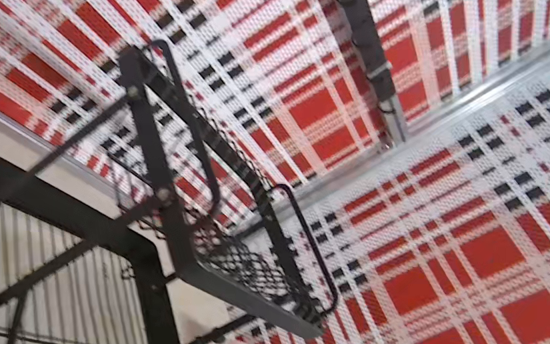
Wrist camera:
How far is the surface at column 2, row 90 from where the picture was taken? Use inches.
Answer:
It's 22.8 in away.
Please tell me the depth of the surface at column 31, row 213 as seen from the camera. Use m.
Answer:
Approximately 0.472 m.
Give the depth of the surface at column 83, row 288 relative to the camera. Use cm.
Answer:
Around 50.1 cm.
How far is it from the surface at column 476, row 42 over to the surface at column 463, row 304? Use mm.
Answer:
I'd say 410 mm.
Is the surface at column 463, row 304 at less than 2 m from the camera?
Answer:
Yes
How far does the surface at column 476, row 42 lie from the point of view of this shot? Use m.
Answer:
Maybe 0.866 m.
